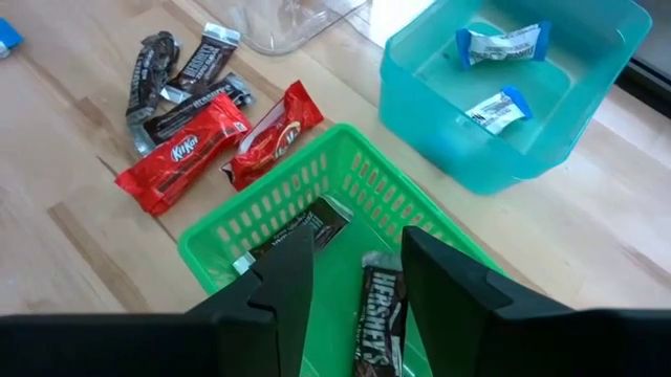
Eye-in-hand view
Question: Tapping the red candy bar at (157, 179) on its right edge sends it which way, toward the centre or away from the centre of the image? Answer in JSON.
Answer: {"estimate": "away from the centre"}

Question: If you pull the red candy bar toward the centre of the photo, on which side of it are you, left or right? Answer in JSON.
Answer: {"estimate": "right"}

